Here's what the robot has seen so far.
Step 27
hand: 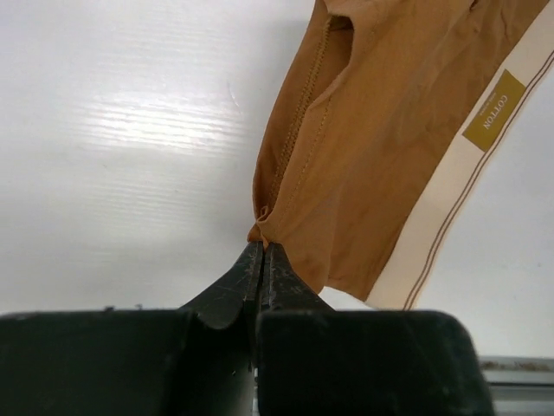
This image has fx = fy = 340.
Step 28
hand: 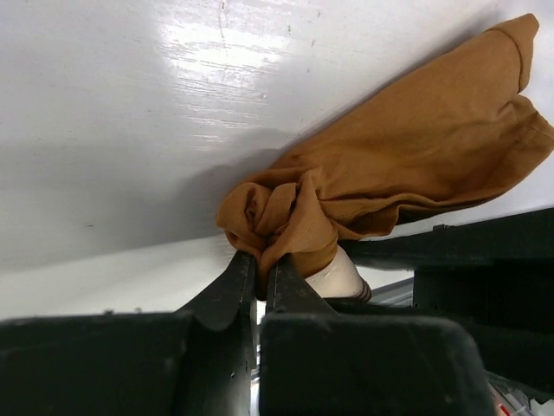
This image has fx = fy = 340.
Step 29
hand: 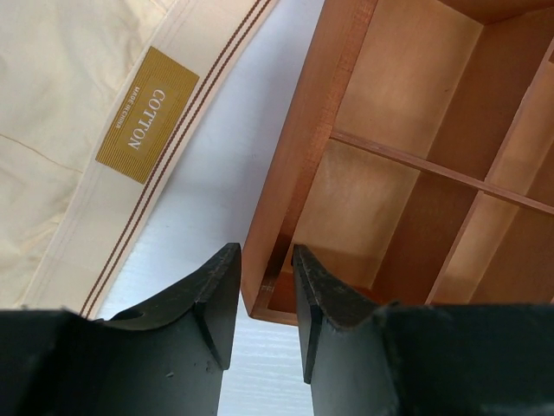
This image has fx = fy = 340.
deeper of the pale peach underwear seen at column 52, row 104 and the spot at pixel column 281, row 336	the spot at pixel column 281, row 336
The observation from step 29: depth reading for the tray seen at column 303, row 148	0.130 m
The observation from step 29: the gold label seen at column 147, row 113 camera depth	0.147 m
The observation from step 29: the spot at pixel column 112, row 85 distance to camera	0.145 m
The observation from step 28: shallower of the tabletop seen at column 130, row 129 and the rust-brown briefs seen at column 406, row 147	the tabletop
